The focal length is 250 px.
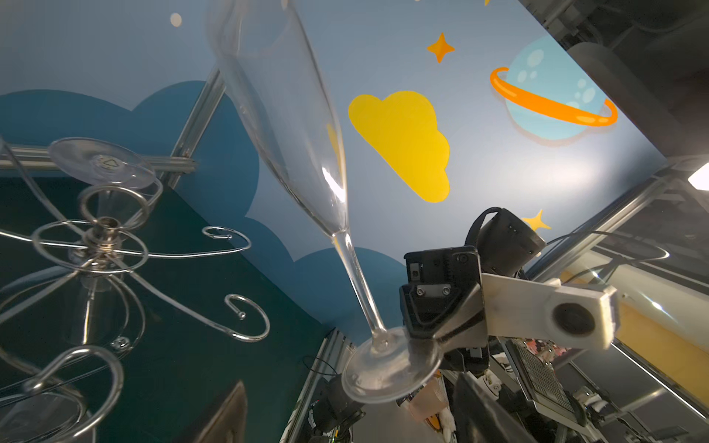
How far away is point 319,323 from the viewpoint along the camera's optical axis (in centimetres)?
82.8

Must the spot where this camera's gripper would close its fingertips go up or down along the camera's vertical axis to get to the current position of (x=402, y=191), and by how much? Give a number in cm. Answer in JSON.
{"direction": "up", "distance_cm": 20.1}

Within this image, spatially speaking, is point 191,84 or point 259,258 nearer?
point 191,84

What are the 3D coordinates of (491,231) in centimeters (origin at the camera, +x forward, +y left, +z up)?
(28.4, -16.4, 1.7)

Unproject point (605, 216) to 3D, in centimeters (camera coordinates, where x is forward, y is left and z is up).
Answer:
(63.6, -65.8, 7.5)

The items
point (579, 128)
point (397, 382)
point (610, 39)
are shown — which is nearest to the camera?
point (397, 382)

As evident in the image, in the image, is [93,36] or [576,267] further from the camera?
[576,267]

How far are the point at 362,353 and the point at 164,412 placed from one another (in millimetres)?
414

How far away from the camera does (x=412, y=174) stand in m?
0.70

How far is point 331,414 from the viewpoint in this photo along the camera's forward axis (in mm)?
520

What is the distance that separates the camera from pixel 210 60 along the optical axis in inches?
25.83

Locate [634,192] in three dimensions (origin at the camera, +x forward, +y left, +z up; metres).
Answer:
(0.618, -0.712, 0.132)

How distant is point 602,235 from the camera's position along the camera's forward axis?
636 mm

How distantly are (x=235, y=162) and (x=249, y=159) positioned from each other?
0.05 meters

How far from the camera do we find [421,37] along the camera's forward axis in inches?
24.33

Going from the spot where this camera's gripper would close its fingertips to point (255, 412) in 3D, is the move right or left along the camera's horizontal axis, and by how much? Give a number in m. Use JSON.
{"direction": "left", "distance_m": 0.186}

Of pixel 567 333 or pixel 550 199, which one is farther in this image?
pixel 550 199

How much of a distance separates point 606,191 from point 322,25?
0.83m

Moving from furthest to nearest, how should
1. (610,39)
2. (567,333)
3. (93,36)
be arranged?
(610,39) → (93,36) → (567,333)

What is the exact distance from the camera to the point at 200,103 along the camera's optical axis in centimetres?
71.3

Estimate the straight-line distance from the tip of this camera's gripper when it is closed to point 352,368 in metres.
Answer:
0.08

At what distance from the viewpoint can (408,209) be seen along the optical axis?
0.73 metres

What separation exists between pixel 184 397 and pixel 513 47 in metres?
0.98

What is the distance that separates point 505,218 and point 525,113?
52.1 centimetres

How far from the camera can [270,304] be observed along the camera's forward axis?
72.8 cm

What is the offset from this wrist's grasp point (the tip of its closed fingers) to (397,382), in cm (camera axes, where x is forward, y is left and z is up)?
(5.1, -2.9, -2.2)

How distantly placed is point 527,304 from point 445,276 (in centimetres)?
6.3
